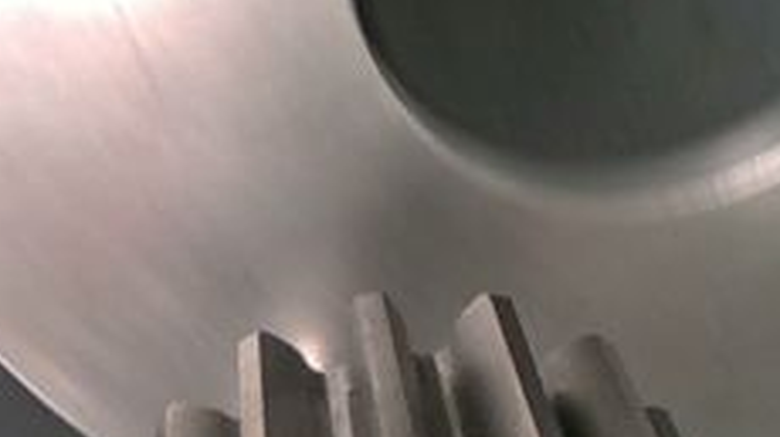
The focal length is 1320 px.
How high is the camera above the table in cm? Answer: It's 11.0 cm up.
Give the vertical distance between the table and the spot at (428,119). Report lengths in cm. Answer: It's 0.0 cm up.
